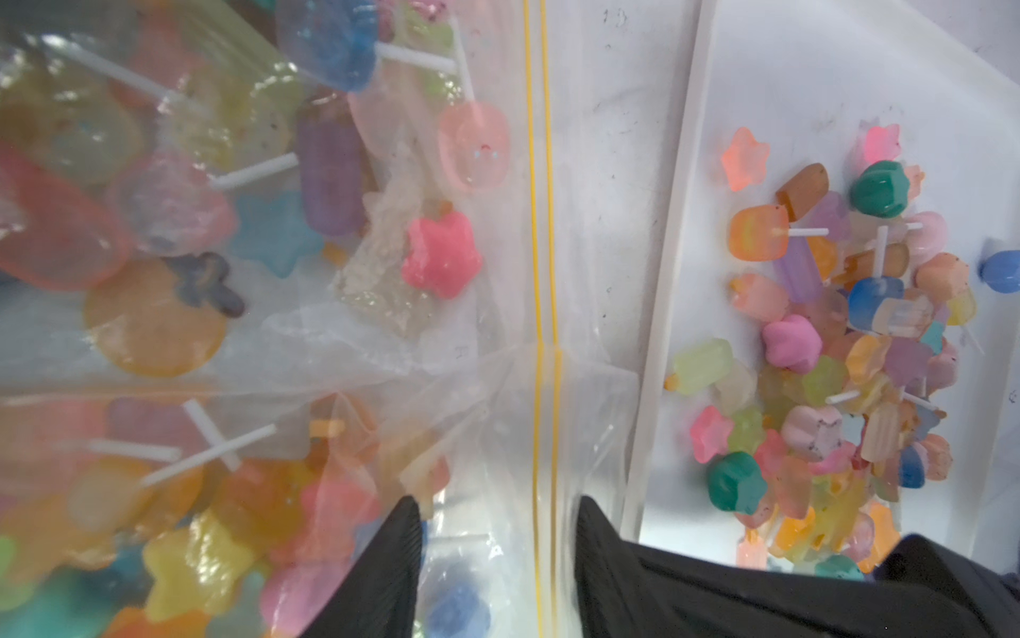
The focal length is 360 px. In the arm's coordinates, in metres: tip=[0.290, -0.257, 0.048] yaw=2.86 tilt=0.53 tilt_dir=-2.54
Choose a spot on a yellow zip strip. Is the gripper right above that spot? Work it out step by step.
Yellow zip strip: at (537, 441)
Where the gripper would land: (474, 469)
Gap right in the image ≈ 0.022 m
Gap up in the image ≈ 0.006 m
Image right, in the arm's axes = (cos(yaw), sin(yaw)) = (cos(2.86), sin(2.86)) = (-0.961, 0.278)
Image up, in the arm's axes = (-sin(yaw), cos(yaw)) = (-0.278, -0.961)
Move = gap right * image right + gap up * image up = 0.022 * (-0.961, 0.278) + 0.006 * (-0.278, -0.961) = (-0.023, 0.000) m
New position = tip + move = (0.290, -0.257) + (-0.023, 0.000) = (0.267, -0.257) m
Distance to move = sqrt((-0.023)^2 + 0.000^2) = 0.023 m
Lined up (within 0.02 m)? 0.023 >= 0.02, so no
